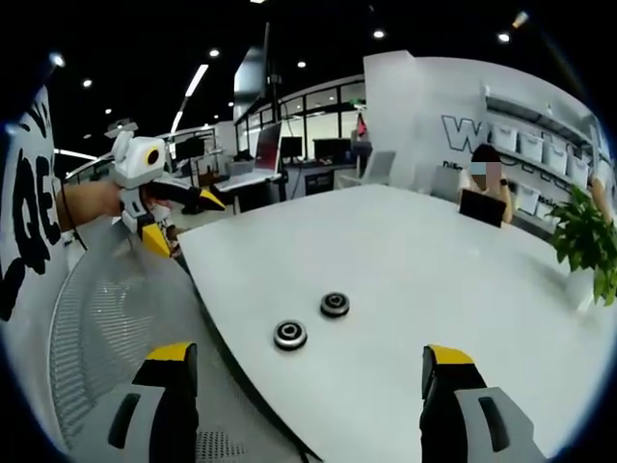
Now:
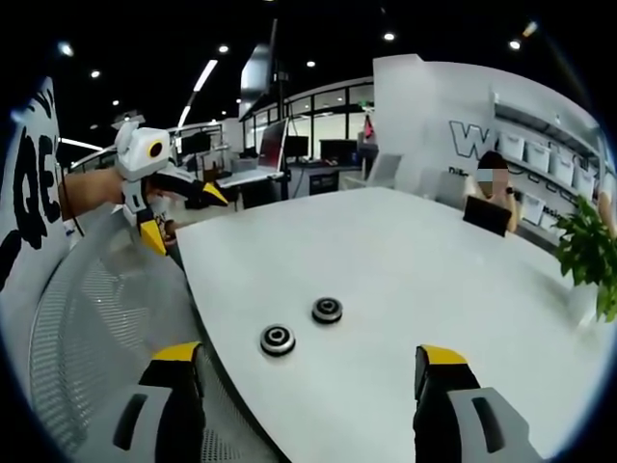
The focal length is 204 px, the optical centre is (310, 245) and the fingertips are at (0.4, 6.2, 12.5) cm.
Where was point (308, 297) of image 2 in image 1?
[316, 293]
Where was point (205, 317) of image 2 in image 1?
[216, 319]
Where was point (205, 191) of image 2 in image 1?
[202, 196]
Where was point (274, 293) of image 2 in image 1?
[282, 291]
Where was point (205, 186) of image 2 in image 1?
[202, 192]
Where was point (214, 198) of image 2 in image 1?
[211, 203]
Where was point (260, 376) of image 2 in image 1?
[275, 371]
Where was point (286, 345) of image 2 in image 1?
[299, 340]
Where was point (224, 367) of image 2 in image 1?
[239, 365]
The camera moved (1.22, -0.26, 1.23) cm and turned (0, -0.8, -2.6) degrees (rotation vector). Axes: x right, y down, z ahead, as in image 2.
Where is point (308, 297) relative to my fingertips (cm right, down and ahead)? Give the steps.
Match in image 1: (316, 293)
Lens distortion: small
Corrected for the turn = (316, 293) rotated by (0, 0.8, 2.6) degrees = (317, 293)
Disparity in x = 317 - 308 = 9 px, too small to triangulate
Estimated depth ~ 31.9 cm
Right of the camera ~ -0.2 cm
Down from the camera ~ 8.4 cm
Offset = (right, down, depth) - fingertips = (-0.2, 8.4, 31.9) - (0.4, 6.2, 12.5) = (-0.6, 2.2, 19.4) cm
If I closed now, would that point be between the fingertips? no
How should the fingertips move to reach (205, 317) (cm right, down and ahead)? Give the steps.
Match in image 1: (216, 319)
Lens distortion: too large to triangulate
Estimated depth ~ 26.3 cm
Right of the camera ~ -15.7 cm
Down from the camera ~ 10.9 cm
Offset = (right, down, depth) - fingertips = (-15.7, 10.9, 26.3) - (0.4, 6.2, 12.5) = (-16.1, 4.7, 13.8) cm
If I closed now, would that point be between the fingertips? no
